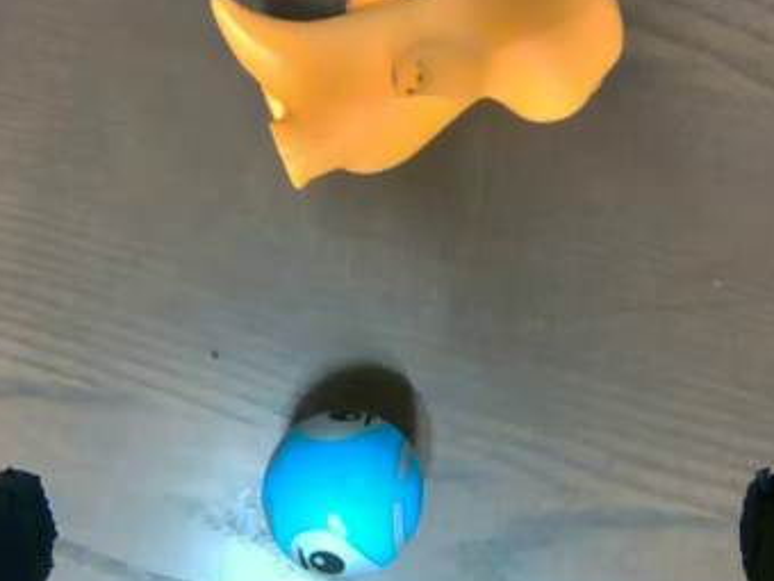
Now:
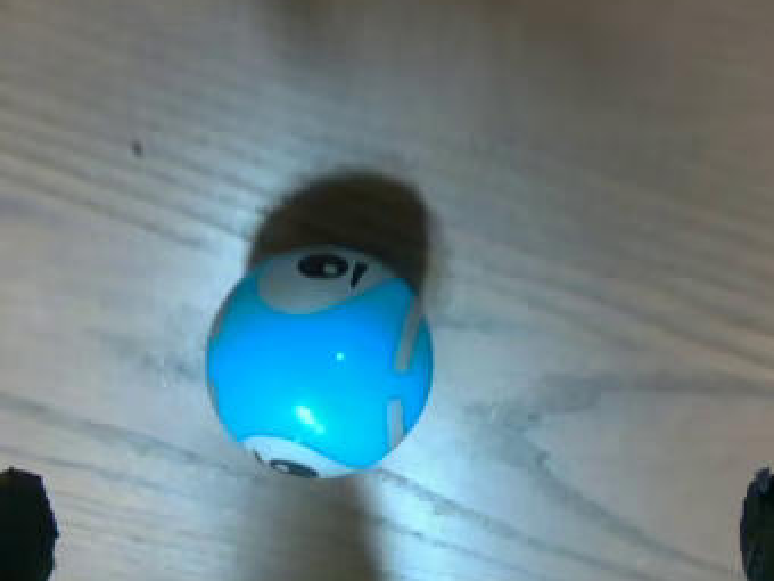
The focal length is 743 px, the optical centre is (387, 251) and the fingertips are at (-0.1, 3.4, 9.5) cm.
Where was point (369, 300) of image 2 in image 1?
[377, 434]
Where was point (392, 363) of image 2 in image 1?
[394, 475]
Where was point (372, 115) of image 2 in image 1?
[373, 325]
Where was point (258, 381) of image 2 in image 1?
[302, 491]
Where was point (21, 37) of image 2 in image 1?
[147, 283]
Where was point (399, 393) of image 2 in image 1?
[401, 498]
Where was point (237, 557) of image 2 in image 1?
out of view
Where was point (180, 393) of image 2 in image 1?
[231, 544]
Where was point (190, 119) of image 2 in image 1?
[252, 333]
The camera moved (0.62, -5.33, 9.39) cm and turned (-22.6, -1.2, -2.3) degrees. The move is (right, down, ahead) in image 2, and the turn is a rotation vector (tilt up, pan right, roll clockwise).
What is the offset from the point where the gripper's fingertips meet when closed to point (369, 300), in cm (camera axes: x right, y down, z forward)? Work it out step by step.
In image 1: (377, 434)
Lens distortion: small
Corrected for the turn = (377, 434) rotated by (22.6, 1.2, 2.3) degrees = (391, 136)
Parallax in y = 136 - 300 = -164 px
Pixels from centre = 136 - 251 = -115 px
Depth = (focal length · move down - pixels from centre · move ahead) / parallax = (743 · (-5.33) - (-115) · 9.39) / (-164) = (-3960.19 - (-1079.85)) / (-164) = -2880.34 / (-164) = 17.6 cm
Right of the camera = (x - centre x) · depth / focal length = (369 - 387) · 17.6 / 743 = -0.4 cm
Down from the camera = (y - centre y) · depth / focal length = (300 - 251) · 17.6 / 743 = 1.2 cm
From the fingertips = (right, down, depth) - fingertips = (-0.4, 1.2, 17.6) - (-0.1, 3.4, 9.5) = (-0.3, -2.2, 8.1) cm
Between the fingers? no
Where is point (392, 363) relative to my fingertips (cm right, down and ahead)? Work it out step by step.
In image 1: (394, 475)
Lens distortion: small
Corrected for the turn = (394, 475) rotated by (22.6, 1.2, 2.3) degrees = (406, 176)
Parallax in y = 176 - 363 = -187 px
Pixels from centre = 176 - 251 = -75 px
Depth = (focal length · move down - pixels from centre · move ahead) / parallax = (743 · (-5.33) - (-75) · 9.39) / (-187) = (-3960.19 - (-704.25)) / (-187) = -3255.94 / (-187) = 17.4 cm
Right of the camera = (x - centre x) · depth / focal length = (392 - 387) · 17.4 / 743 = 0.1 cm
Down from the camera = (y - centre y) · depth / focal length = (363 - 251) · 17.4 / 743 = 2.6 cm
From the fingertips = (right, down, depth) - fingertips = (0.1, 2.6, 17.4) - (-0.1, 3.4, 9.5) = (0.2, -0.8, 7.9) cm
Between the fingers? no
